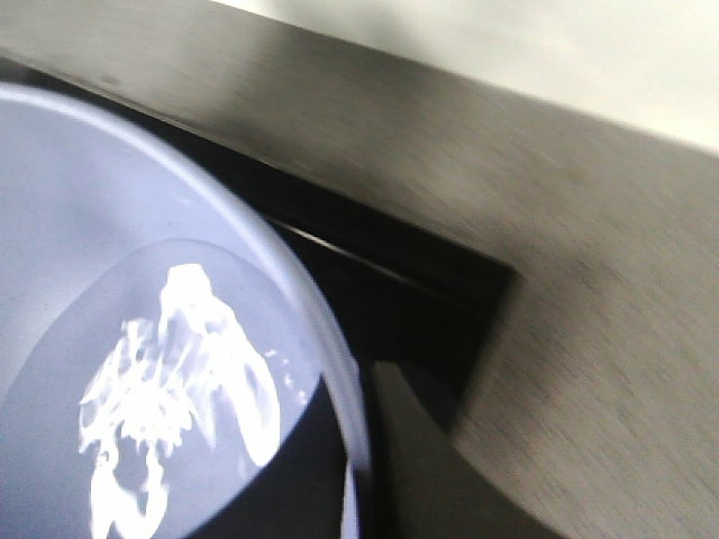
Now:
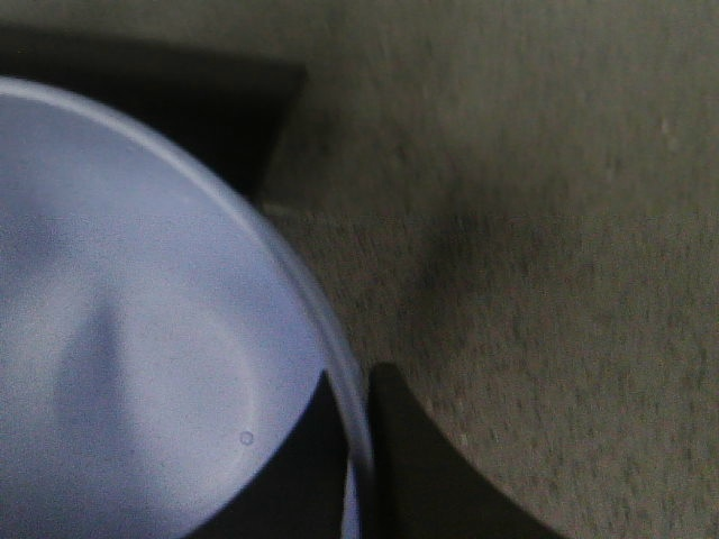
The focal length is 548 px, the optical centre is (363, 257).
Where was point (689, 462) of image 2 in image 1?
out of view
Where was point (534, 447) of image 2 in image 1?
out of view
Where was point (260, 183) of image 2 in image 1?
[462, 406]
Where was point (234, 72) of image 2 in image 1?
[446, 270]
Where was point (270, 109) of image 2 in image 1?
[481, 324]
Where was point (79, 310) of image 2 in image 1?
out of view
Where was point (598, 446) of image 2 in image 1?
out of view
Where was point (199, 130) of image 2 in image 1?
[404, 329]
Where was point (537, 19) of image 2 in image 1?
out of view
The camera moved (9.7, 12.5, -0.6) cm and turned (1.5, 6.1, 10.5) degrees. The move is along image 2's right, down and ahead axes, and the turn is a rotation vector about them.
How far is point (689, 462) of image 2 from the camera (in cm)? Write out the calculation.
Match in image 1: out of view, so can't triangulate
Estimated depth ≈ 23.9 cm
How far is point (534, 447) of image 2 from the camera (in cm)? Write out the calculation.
Match in image 1: out of view, so can't triangulate
Estimated depth ≈ 24.9 cm
